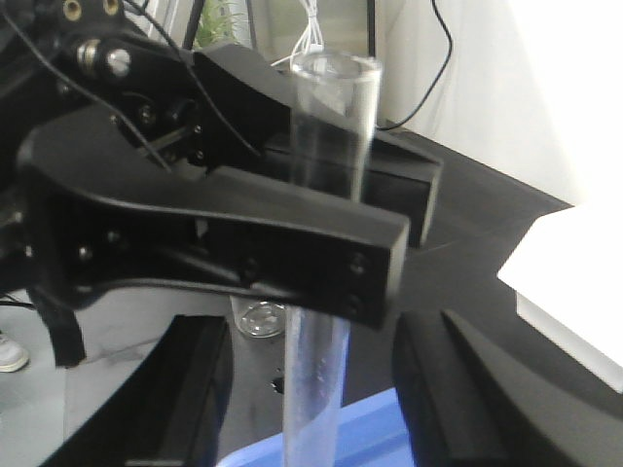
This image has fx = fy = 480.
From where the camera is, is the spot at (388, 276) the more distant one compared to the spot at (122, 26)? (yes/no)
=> No.
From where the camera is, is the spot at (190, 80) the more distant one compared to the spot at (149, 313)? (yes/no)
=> No.
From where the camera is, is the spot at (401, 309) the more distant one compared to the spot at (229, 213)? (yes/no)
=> Yes.
